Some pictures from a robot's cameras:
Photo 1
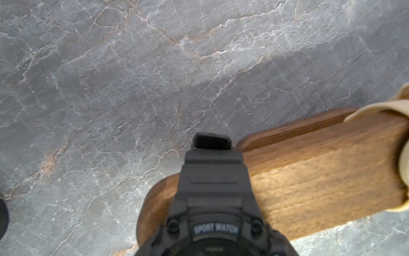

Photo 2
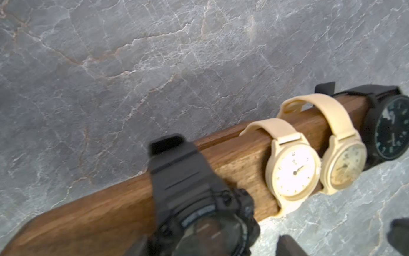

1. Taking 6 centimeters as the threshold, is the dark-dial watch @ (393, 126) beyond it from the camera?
yes
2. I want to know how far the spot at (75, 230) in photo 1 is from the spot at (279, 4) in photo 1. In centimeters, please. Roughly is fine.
27 centimeters
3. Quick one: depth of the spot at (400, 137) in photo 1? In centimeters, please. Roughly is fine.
10 centimeters
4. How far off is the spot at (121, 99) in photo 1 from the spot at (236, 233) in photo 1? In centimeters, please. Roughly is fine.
15 centimeters
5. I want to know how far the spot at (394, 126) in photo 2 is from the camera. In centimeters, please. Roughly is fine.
12 centimeters
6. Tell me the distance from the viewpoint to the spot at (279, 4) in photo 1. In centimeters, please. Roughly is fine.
18 centimeters
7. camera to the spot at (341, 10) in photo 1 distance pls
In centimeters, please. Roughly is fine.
18 centimeters
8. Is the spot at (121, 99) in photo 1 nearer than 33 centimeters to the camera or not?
yes
